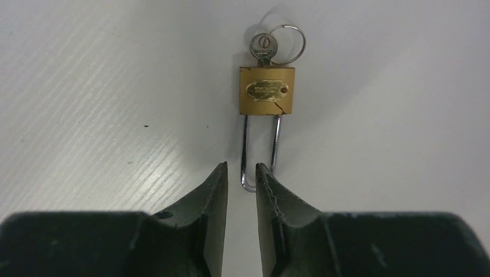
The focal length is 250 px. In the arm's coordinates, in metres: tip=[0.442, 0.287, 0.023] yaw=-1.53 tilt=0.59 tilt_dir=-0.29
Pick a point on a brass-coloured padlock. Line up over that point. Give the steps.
Brass-coloured padlock: at (266, 82)
Where the gripper would land: (237, 160)
Error right in the picture ≈ 0.014 m
Error up in the picture ≈ 0.050 m
Picture right, in the arm's axes = (cos(yaw), sin(yaw)) = (cos(-1.53), sin(-1.53)) = (0.041, -0.999)
Picture up, in the arm's axes = (-sin(yaw), cos(yaw)) = (0.999, 0.041)
Move = error right · picture right + error up · picture up = 0.014 · (0.041, -0.999) + 0.050 · (0.999, 0.041) = (0.051, -0.012) m
Target = tip + move = (0.442, 0.287) + (0.051, -0.012) = (0.493, 0.275) m
Length of the move = √(0.051² + (-0.012)²) = 0.052 m
Lined up already (within 0.02 m)? 0.052 ≥ 0.02, so no
